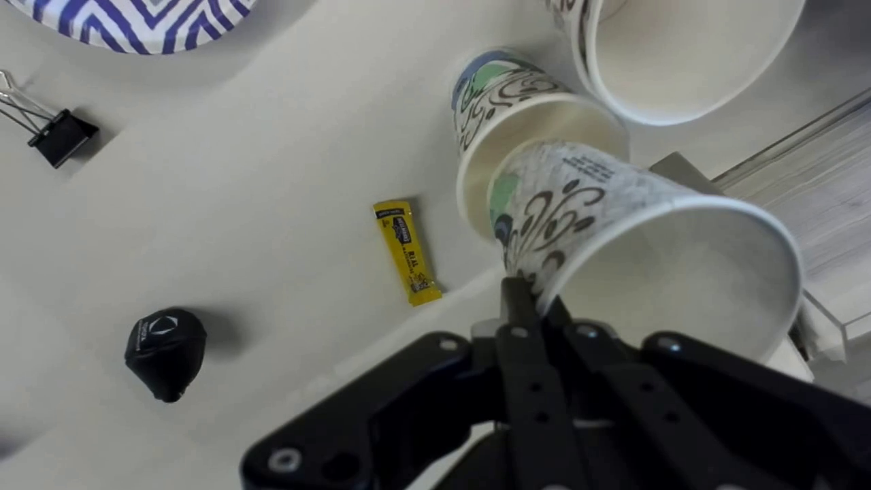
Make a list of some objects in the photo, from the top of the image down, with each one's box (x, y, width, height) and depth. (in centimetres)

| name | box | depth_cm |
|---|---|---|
| black binder clip | [0, 70, 99, 99] | 29.4 |
| yellow condiment packet | [374, 201, 68, 105] | 37.8 |
| black cone-shaped object | [125, 308, 81, 95] | 36.7 |

